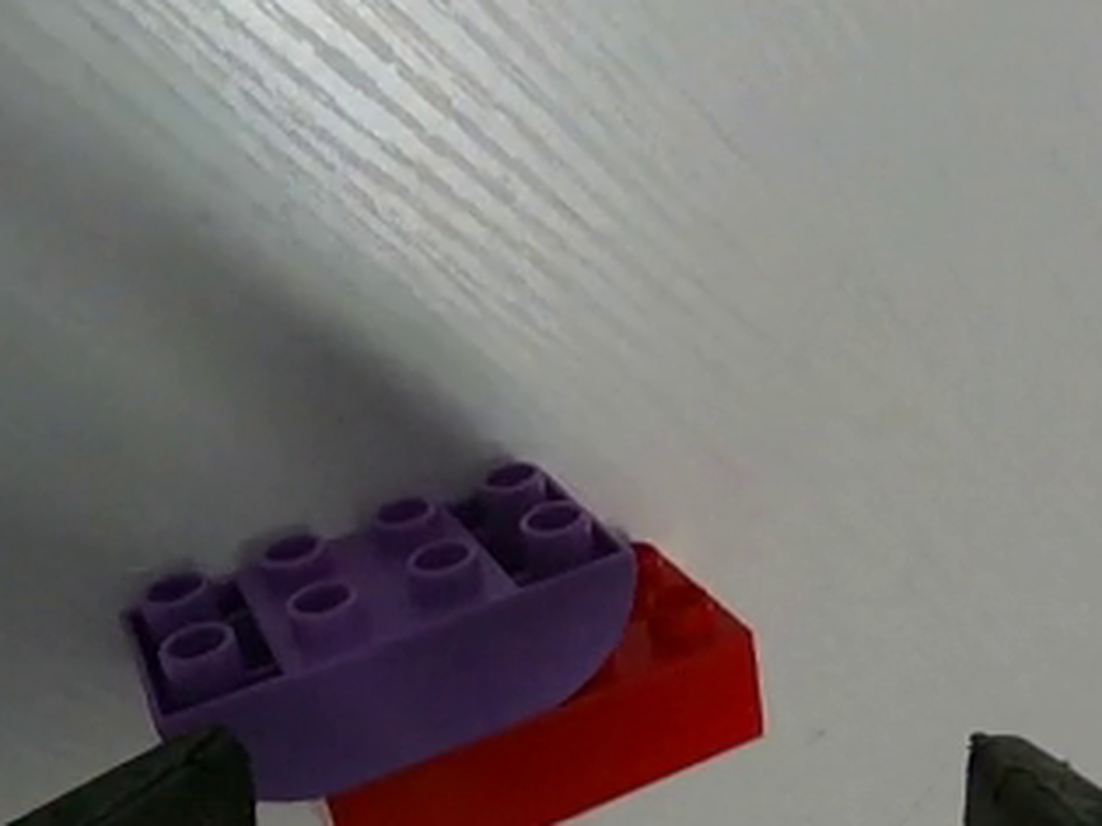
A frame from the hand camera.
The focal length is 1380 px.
If I want to set a napkin beside the purple rounded brick at pixel x=201, y=663 on the side facing the red lego at pixel x=673, y=701, which side of the purple rounded brick at pixel x=201, y=663 is that in the image, right or left?
A. right
B. left
A
After swapping the positions of the red lego at pixel x=673, y=701 and the purple rounded brick at pixel x=201, y=663 in an editor, which side of the red lego at pixel x=673, y=701 is the purple rounded brick at pixel x=201, y=663 on, right or left?
A. left
B. right
B
To blur out the joined purple brick at pixel x=355, y=656 for privacy, which half of the image should I blur, right or left?
A. left
B. right
A
If the robot shifts sideways to the camera's right, does it go away from or toward the joined purple brick at pixel x=355, y=656?
A. toward
B. away from
B
